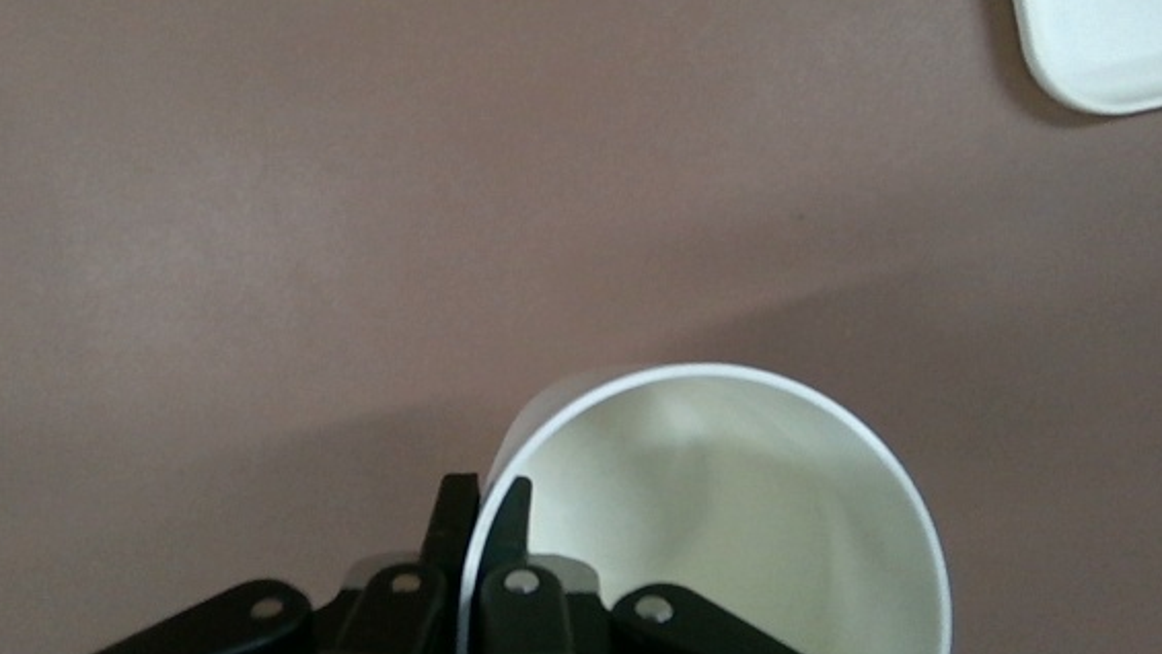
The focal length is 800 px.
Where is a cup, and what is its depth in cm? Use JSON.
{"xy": [724, 482], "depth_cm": 19.2}
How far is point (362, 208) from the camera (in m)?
0.312
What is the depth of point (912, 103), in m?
0.310
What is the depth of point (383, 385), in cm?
31.3
